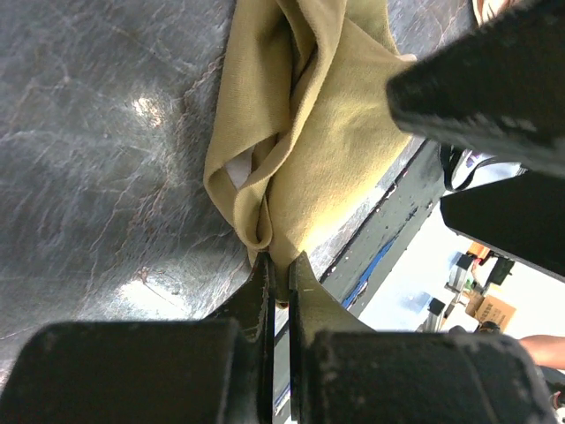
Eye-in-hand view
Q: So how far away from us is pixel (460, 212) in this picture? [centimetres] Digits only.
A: 12.2
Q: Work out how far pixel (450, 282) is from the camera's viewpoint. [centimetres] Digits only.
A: 78.3
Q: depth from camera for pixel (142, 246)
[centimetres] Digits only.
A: 10.9
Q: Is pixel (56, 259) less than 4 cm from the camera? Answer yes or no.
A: No
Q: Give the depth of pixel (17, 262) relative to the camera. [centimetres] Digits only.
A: 8.3
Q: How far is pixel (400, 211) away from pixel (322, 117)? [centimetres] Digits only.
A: 19.4
